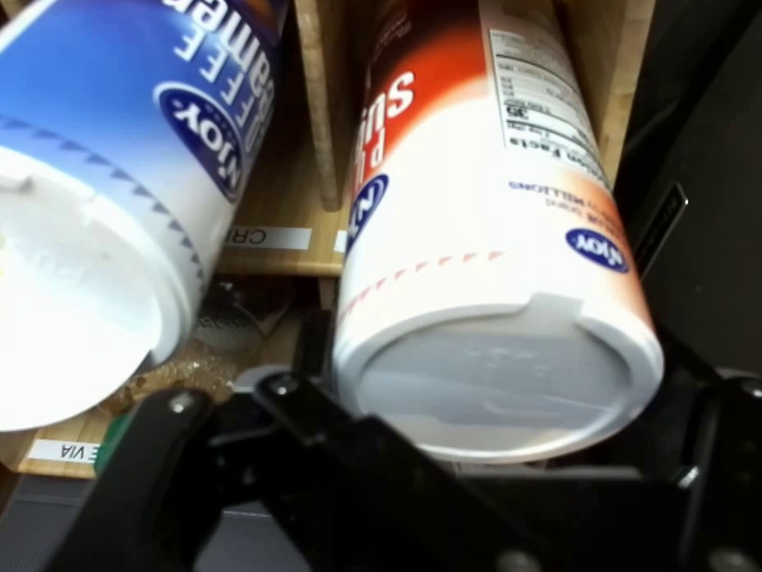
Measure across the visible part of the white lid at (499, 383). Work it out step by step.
Physical span ~ 6.6 cm
Edge pixels: (359, 409), (661, 354)
Span in the image = sqrt((661 - 359)**2 + (409 - 354)**2) = 307 px
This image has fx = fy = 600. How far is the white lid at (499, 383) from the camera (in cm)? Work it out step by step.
Distance = focal length * physical span / span in the image = 600 * 6.6 / 307 = 12.9 cm
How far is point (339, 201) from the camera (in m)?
0.25
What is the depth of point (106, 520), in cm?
8.2
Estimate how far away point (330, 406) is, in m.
0.11
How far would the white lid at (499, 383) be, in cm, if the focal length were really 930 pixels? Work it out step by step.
Distance = focal length * physical span / span in the image = 930 * 6.6 / 307 = 20.0 cm
